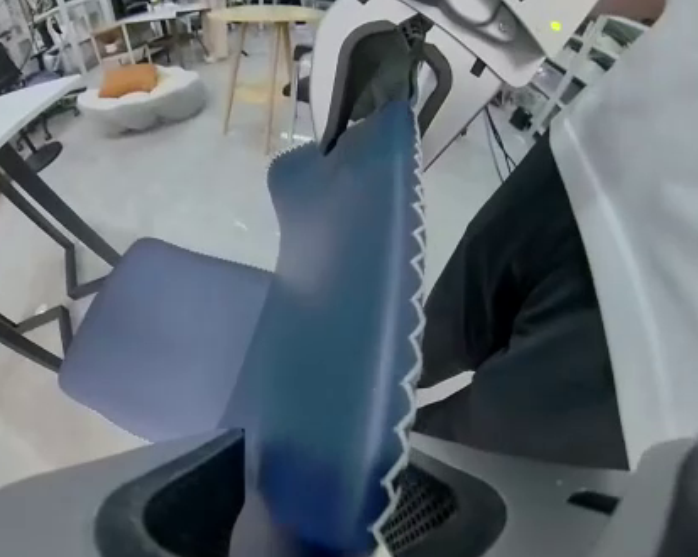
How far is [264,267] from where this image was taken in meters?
1.005

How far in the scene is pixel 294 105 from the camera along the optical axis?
1.036m

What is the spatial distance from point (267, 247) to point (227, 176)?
1.735ft

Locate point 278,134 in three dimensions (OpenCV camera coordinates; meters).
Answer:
(-0.415, -0.926, 1.474)

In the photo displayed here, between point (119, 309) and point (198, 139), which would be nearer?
point (119, 309)

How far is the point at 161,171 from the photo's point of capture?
1.137 metres

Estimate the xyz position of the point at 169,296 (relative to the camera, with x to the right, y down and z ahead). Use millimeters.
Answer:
(-339, 29, 410)

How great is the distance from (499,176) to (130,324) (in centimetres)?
252.7

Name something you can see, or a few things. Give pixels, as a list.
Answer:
- backrest (342, 329)

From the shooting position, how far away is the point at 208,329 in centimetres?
40.2

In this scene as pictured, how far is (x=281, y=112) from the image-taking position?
1.569 meters

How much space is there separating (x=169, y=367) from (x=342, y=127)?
0.435 m

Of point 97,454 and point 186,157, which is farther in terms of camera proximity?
point 186,157

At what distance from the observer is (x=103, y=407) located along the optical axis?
278 millimetres

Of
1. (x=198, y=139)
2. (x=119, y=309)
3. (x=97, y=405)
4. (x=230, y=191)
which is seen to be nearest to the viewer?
(x=97, y=405)

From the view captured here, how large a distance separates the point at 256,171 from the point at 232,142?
0.333m

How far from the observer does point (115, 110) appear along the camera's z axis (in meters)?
1.028

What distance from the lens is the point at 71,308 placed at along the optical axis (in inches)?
25.74
